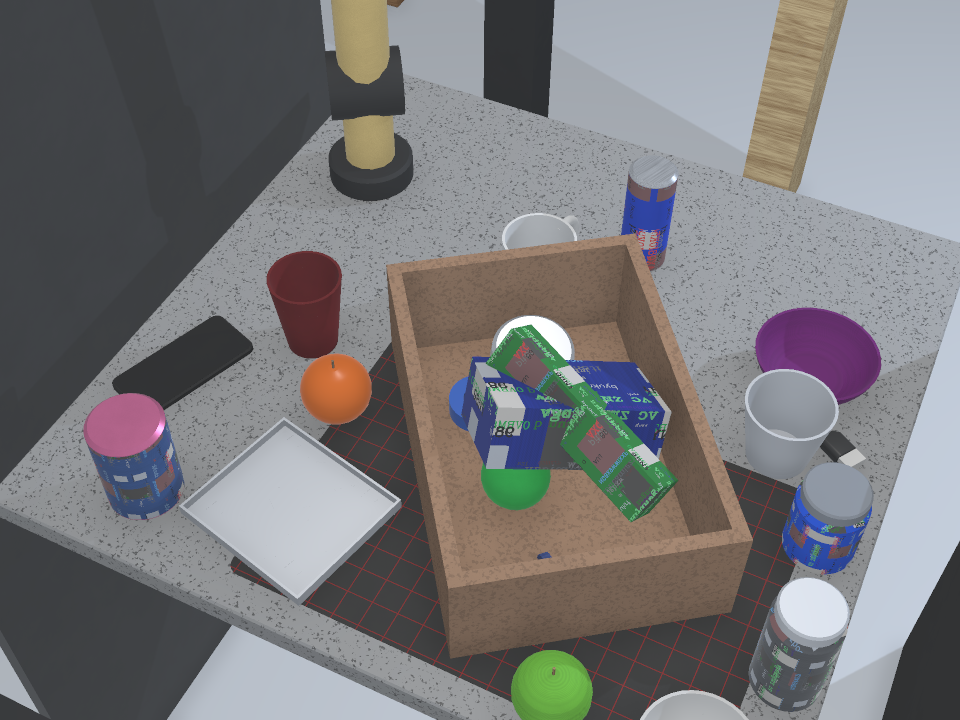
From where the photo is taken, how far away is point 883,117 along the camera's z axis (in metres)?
3.001

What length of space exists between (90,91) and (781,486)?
808mm

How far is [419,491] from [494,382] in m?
0.151

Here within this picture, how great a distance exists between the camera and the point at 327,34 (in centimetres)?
321.0

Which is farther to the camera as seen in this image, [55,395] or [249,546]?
[55,395]

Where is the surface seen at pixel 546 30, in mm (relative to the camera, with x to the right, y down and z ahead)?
(124, -614, 2347)

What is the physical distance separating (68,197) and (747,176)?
168.8 cm

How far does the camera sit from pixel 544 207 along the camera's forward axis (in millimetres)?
1507

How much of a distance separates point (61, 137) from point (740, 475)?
76.5cm

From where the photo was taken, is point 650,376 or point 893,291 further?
point 893,291

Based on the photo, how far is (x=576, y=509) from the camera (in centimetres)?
121.9

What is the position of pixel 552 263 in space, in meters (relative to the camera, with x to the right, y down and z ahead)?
(0.075, -0.099, 1.295)

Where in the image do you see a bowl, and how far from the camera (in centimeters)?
[821,350], 135.1 centimeters

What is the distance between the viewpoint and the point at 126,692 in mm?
1835

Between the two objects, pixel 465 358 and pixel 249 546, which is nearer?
pixel 249 546

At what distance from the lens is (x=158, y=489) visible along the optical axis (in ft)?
3.886

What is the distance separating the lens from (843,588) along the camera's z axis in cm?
116.7

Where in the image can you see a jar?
(828,518)

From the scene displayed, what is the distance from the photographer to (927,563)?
2.192 meters
